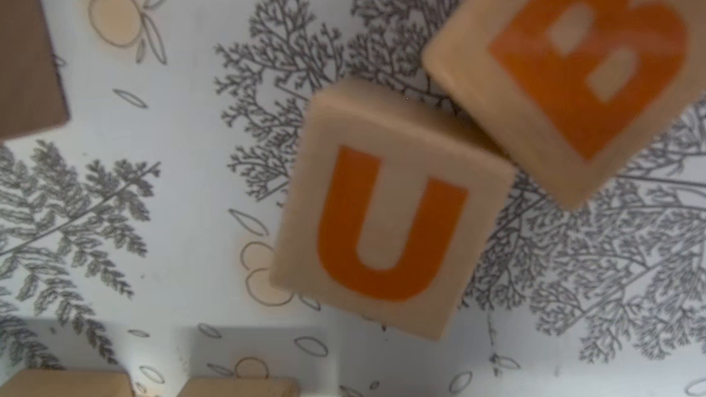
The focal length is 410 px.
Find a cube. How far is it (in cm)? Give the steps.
Pixel: (400, 186)
Opposite edges: (292, 174), (486, 240)
Size in pixels = √((486 - 292)² + (240 - 174)²) = 205 px
Actual size ≈ 2.9 cm
Depth = focal length · actual size / size in pixels = 410 · 2.9 / 205 = 5.8 cm
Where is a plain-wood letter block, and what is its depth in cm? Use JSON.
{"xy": [596, 30], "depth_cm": 5.0}
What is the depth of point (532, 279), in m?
0.094
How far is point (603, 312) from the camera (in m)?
0.096
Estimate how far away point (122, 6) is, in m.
0.079
